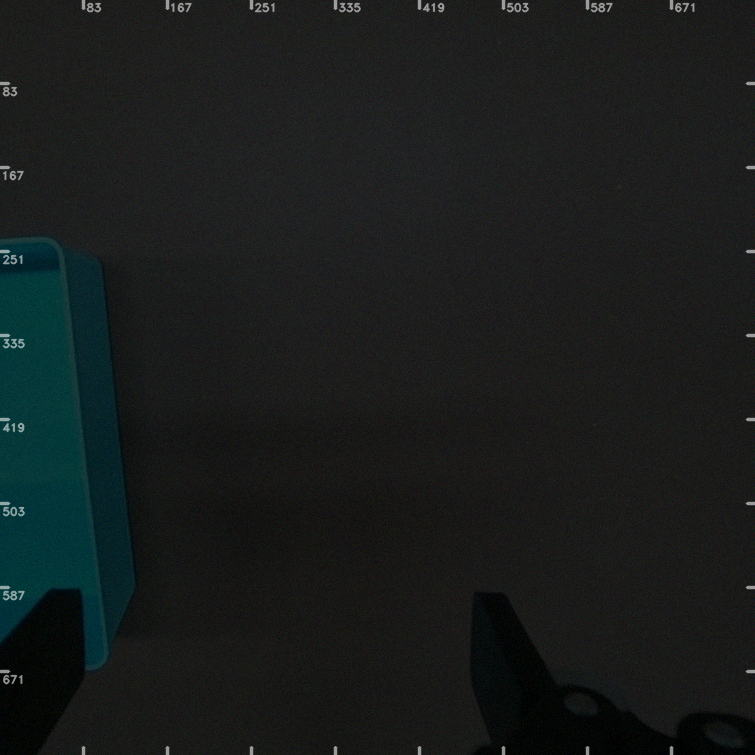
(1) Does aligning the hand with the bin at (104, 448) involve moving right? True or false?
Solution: False.
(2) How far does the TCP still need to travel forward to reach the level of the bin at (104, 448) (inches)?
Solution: 13 in.
